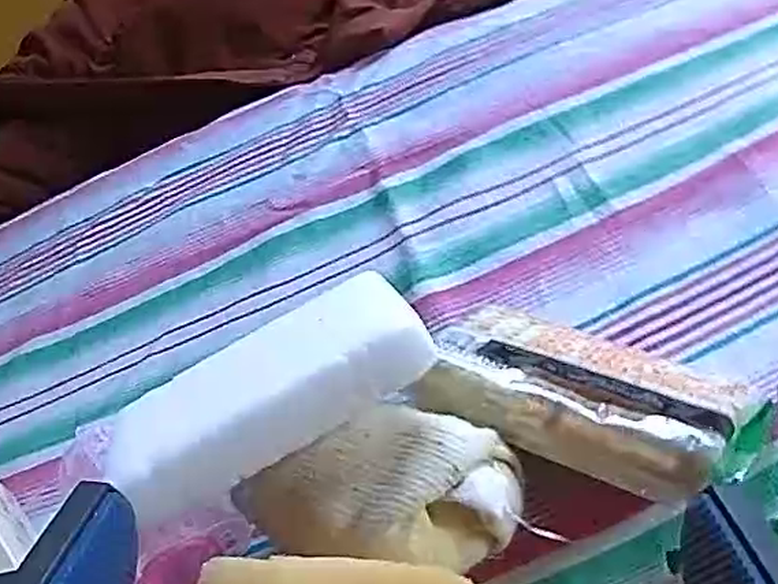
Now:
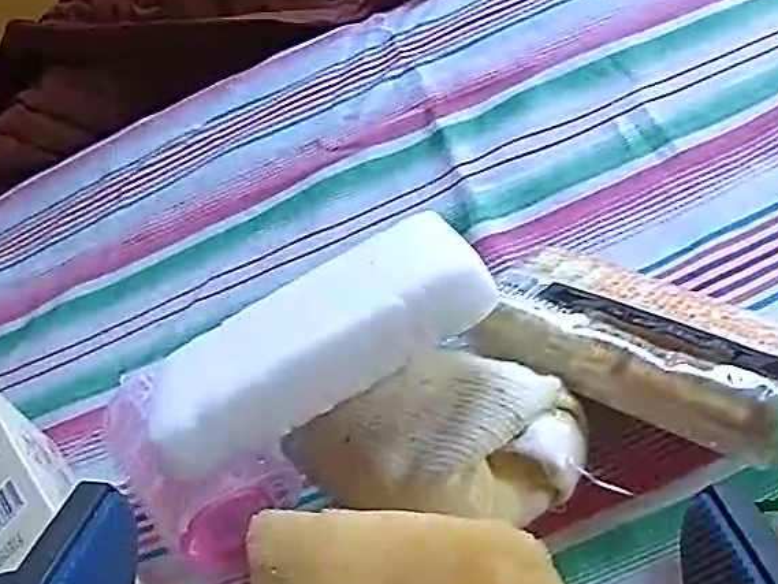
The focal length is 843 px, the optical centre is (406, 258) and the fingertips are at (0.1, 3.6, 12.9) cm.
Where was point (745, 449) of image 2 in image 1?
[675, 496]
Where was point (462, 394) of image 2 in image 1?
[404, 447]
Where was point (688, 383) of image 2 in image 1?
[619, 435]
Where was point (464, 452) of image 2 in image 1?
[404, 502]
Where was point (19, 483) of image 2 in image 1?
out of view
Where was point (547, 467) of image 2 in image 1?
[485, 515]
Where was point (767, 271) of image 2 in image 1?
[700, 325]
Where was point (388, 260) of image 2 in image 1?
[336, 318]
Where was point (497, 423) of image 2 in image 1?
[435, 474]
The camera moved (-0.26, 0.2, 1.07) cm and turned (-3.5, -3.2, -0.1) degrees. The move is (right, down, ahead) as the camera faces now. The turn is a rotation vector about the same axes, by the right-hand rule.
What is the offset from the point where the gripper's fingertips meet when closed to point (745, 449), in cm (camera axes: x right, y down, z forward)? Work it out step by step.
Same point in image 1: (675, 496)
Lens distortion: too large to triangulate
Depth ≈ 19.4 cm
Right of the camera ≈ 8.5 cm
Down from the camera ≈ 4.7 cm
From the fingertips = (right, down, depth) - fingertips = (8.5, 4.7, 19.4) - (0.1, 3.6, 12.9) = (8.4, 1.1, 6.5) cm
Between the fingers? no
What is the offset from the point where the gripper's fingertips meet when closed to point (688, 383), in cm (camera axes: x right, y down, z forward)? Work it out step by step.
Same point in image 1: (619, 435)
Lens distortion: too large to triangulate
Depth ≈ 20.5 cm
Right of the camera ≈ 7.2 cm
Down from the camera ≈ 3.2 cm
From the fingertips = (right, down, depth) - fingertips = (7.2, 3.2, 20.5) - (0.1, 3.6, 12.9) = (7.1, -0.4, 7.6) cm
Between the fingers? no
